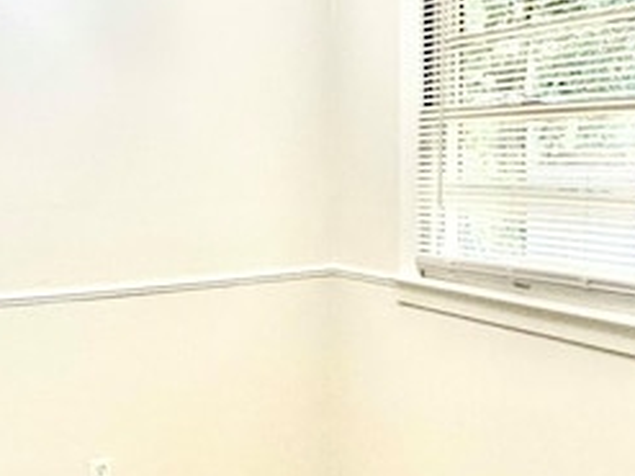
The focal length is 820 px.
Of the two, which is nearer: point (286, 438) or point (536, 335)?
point (536, 335)

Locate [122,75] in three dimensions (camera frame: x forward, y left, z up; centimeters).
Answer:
(246, 61, 50)

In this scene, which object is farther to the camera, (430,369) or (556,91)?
(430,369)

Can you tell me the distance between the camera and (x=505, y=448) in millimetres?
2360

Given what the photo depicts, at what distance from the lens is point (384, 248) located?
273cm

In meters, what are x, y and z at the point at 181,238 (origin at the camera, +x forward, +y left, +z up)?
(2.64, 0.45, 0.00)

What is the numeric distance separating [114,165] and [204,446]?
0.97 metres

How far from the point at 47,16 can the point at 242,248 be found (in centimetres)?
99

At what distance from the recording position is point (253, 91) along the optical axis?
272cm

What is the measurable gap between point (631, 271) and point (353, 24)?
1236 millimetres

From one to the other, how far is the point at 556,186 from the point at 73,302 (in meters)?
1.41

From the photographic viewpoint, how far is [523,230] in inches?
89.5

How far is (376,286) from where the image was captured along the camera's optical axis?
2758 mm

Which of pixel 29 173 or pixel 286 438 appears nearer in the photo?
pixel 29 173

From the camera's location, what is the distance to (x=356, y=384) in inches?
113

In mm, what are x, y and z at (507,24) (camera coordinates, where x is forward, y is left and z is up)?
(2243, -504, 581)

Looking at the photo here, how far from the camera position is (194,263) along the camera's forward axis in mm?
2671

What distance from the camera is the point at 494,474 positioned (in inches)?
94.5

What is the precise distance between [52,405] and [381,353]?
3.45 feet

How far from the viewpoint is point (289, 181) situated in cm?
283

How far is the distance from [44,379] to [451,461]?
122 centimetres
